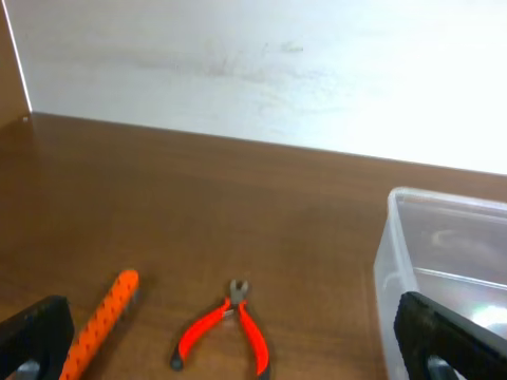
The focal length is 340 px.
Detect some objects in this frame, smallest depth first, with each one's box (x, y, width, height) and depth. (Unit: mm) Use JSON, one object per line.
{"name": "orange handle tool", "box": [60, 270, 79, 110], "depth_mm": 280}
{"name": "red pliers", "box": [170, 280, 100, 100], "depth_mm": 341}

